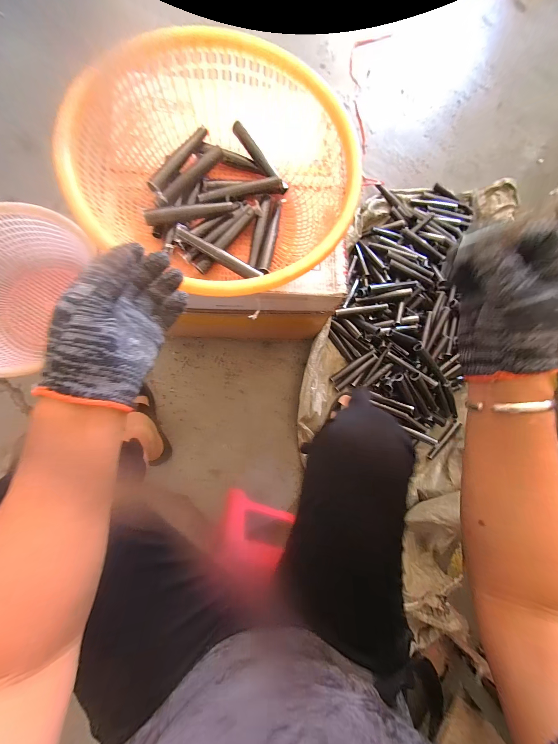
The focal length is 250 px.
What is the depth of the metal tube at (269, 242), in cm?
45.5
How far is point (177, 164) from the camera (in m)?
0.422
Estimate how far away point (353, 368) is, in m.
0.732
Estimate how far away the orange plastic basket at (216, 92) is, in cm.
40.3
